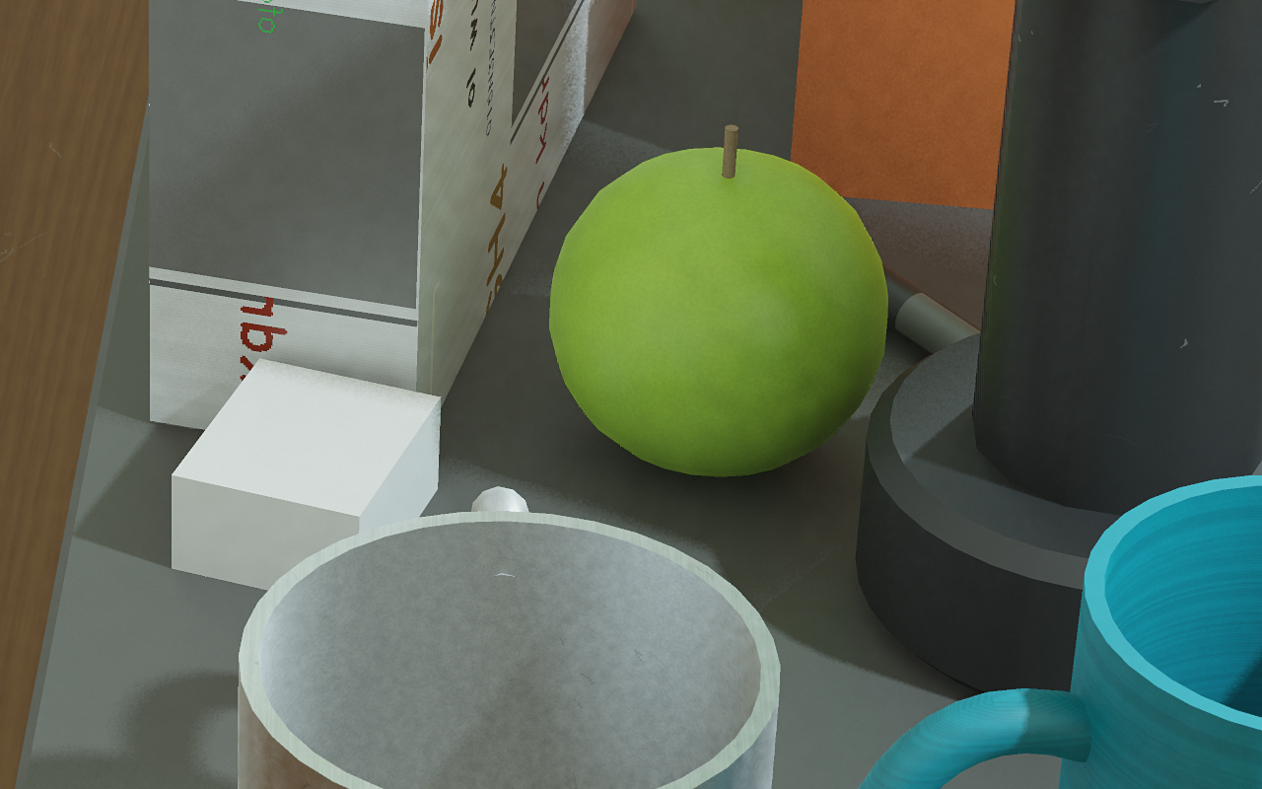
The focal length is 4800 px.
3D dist the spot at pixel (x=200, y=445) to the spot at pixel (x=855, y=420) (inches): 5
the block at (x=300, y=471) z distance from camera (inches): 35
the mug at (x=505, y=663) camera distance (inches): 31
the spot at pixel (x=1173, y=177) camera depth (inches): 32
the spot at pixel (x=855, y=420) z-depth (inches): 37
distance from camera to the spot at pixel (x=617, y=41) (inches): 42
